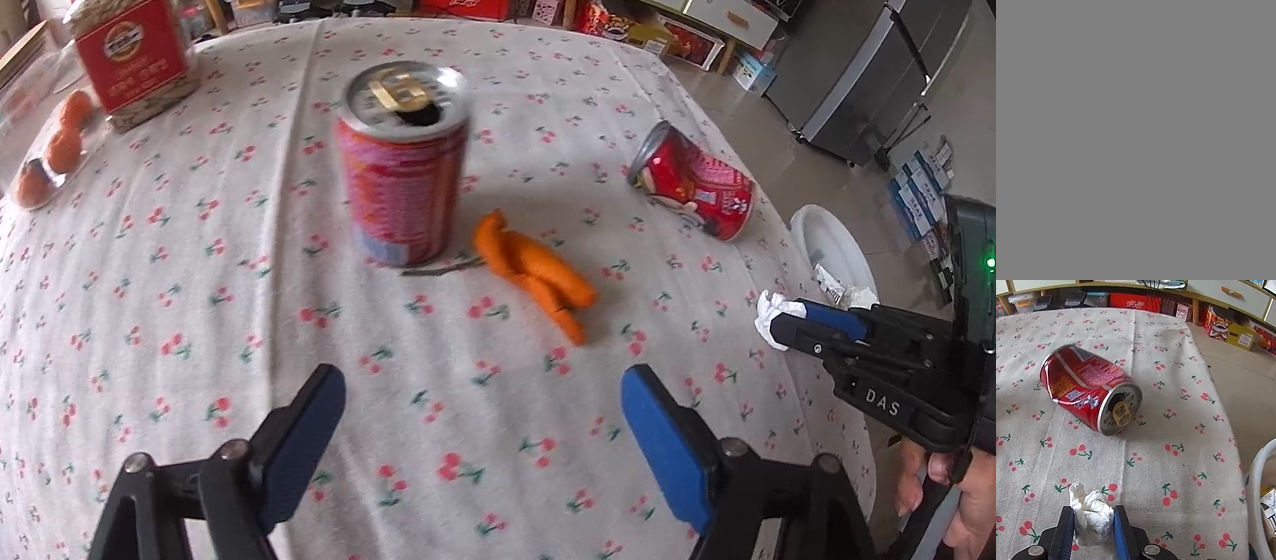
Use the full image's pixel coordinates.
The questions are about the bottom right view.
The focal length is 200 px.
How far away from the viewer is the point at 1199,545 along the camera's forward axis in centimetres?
12.7

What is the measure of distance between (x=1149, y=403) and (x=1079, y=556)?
0.146m

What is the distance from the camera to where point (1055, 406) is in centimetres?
18.4

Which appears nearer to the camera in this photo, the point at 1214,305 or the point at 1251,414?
the point at 1251,414

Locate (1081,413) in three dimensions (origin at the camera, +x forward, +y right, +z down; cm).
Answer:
(14.5, -3.9, -0.5)

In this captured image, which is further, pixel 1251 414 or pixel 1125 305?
pixel 1125 305

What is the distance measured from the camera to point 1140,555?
2.64 inches

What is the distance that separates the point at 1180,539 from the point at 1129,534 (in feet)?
0.223

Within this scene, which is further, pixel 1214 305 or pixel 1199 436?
pixel 1214 305

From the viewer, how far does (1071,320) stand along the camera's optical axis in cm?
29.7

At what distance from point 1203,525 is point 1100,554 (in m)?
0.082

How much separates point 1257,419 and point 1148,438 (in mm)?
686

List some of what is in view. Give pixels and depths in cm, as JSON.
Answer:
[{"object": "counter", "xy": [1027, 327], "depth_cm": 28.5}, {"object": "crumpled tissue", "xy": [1092, 518], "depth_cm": 10.4}, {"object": "white bin", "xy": [1257, 466], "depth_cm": 19.2}]

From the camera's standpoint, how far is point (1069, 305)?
0.883 meters

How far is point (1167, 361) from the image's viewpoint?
0.814 ft

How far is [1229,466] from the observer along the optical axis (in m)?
0.174

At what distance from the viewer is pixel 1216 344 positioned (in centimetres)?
95.9

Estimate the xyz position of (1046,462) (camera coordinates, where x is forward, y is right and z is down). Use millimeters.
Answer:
(148, -71, 33)
